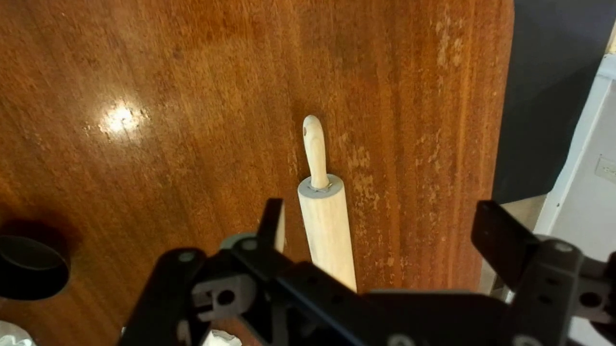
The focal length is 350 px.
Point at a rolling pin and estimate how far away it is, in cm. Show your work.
Location: (321, 186)
Endpoints: (300, 207), (345, 201)
Size in pixels = √((345 - 300)² + (207 - 201)²) = 45 px
True size ≈ 5.5 cm
Depth = focal length · true size / size in pixels = 350 · 5.5 / 45 = 42.8 cm
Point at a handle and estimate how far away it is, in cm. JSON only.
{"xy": [313, 129], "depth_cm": 38.4}
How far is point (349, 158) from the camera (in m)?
0.461
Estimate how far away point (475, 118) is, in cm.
49.0
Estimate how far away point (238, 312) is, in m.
0.115
